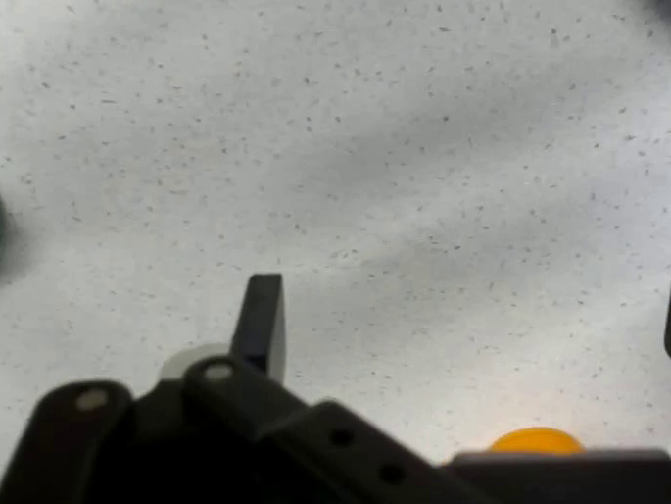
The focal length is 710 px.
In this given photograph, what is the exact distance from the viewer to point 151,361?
0.398 m

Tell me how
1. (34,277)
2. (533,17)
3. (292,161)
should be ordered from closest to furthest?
(533,17), (292,161), (34,277)

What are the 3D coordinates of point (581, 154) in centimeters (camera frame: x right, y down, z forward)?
(10.6, -4.2, 30.6)

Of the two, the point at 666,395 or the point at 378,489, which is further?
the point at 666,395

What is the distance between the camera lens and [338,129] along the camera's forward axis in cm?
30.7

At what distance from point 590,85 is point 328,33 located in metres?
0.108

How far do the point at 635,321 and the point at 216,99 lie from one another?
22.9 cm

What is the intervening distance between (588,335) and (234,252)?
0.601ft

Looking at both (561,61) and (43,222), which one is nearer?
(561,61)

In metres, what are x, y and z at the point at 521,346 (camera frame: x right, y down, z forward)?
(0.096, 0.049, 0.372)

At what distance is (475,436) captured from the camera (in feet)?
1.361

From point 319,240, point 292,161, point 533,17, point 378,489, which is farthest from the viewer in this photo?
point 319,240

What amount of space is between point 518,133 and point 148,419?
23.1cm

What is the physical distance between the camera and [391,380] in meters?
0.394

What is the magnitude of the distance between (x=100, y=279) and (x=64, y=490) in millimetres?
291

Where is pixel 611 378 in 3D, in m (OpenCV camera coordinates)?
(0.146, 0.067, 0.380)

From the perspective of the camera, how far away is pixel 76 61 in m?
0.298

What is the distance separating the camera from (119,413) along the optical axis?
10.5 centimetres

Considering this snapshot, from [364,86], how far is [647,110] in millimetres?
117

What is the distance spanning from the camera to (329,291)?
1.181 feet

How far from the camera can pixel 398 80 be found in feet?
0.958

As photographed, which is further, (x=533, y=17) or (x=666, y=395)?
(x=666, y=395)

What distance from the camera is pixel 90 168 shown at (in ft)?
1.077
